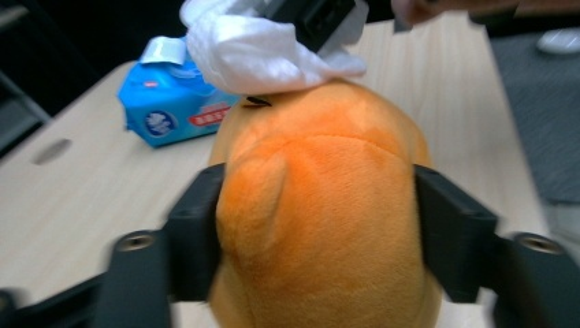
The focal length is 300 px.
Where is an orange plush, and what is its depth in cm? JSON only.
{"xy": [323, 268], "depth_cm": 7.2}
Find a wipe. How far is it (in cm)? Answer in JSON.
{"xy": [251, 58], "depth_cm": 8.7}
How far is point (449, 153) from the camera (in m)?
0.214
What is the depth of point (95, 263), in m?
0.232
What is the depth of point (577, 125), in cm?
94.8
